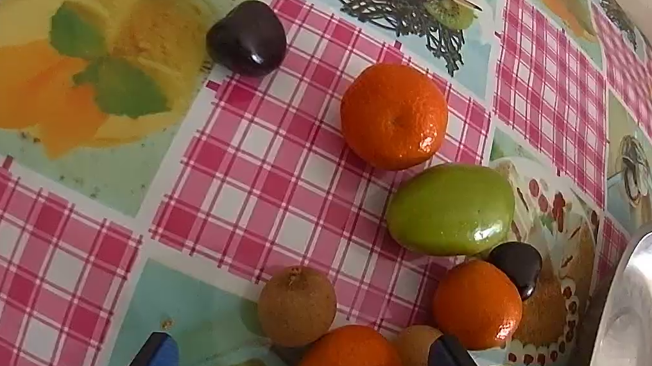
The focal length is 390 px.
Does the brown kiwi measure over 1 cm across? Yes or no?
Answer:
Yes.
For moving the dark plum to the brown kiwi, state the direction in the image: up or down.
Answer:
Down.
